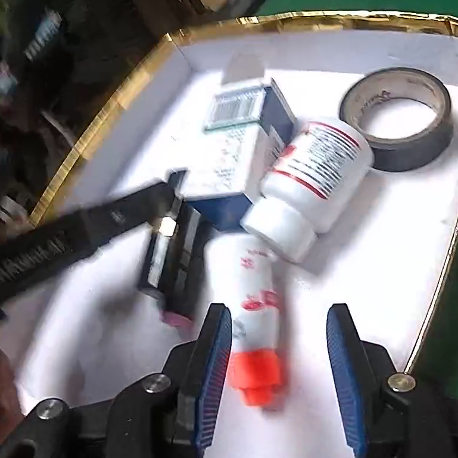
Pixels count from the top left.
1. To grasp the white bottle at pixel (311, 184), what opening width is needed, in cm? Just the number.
3.3
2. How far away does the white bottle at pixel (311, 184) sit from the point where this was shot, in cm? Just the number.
14.1
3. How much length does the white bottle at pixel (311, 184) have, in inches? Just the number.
2.3
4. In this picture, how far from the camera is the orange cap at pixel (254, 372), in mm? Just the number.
129
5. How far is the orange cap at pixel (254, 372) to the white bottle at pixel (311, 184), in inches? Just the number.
2.9
